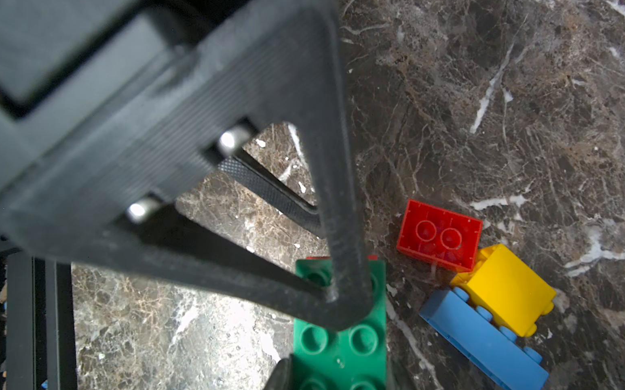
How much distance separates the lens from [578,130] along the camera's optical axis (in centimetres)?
19.3

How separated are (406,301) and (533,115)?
0.546 ft

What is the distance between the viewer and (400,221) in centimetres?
19.3

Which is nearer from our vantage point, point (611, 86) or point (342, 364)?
point (342, 364)

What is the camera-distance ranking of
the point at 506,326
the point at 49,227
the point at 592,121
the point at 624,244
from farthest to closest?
1. the point at 592,121
2. the point at 624,244
3. the point at 506,326
4. the point at 49,227

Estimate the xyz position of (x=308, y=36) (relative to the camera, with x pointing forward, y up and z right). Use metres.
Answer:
(0.041, 0.021, 0.000)

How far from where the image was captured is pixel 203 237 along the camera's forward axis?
0.069 meters

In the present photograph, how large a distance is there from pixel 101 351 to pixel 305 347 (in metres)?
0.192

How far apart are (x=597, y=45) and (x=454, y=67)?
0.116 m

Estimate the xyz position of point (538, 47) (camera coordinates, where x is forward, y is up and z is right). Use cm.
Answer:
(21.7, 11.2, 18.5)

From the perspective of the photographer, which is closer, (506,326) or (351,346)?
(351,346)

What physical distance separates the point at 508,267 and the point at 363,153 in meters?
0.120

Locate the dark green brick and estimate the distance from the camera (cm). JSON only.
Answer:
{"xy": [341, 370], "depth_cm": 8.4}

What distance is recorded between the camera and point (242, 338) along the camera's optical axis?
186 mm

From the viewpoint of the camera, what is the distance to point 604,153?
0.186m

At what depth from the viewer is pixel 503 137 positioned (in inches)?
7.87

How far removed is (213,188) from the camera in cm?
22.0

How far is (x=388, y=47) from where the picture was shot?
23.5 cm
